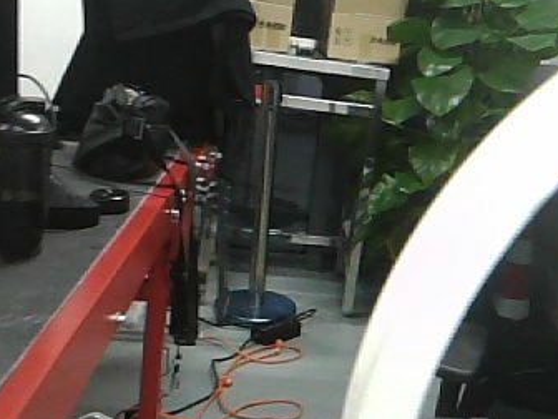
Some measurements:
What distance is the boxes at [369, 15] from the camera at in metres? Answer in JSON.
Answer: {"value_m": 3.455}
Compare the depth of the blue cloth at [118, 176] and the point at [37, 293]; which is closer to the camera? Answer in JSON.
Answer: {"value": null}
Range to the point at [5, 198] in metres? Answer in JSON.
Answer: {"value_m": 1.040}
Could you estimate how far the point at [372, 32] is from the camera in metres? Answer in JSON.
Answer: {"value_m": 3.438}
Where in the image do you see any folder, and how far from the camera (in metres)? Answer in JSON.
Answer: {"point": null, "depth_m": null}
